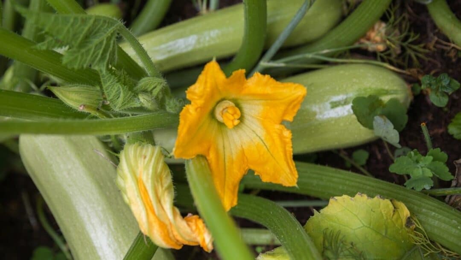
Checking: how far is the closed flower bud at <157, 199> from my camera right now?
0.573 metres
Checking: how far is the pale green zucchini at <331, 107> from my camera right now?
0.749 metres
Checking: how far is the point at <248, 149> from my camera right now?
0.636 metres
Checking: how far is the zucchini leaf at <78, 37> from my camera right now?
0.565 metres
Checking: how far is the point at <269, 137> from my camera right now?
0.628 metres
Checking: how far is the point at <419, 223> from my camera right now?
0.676 metres
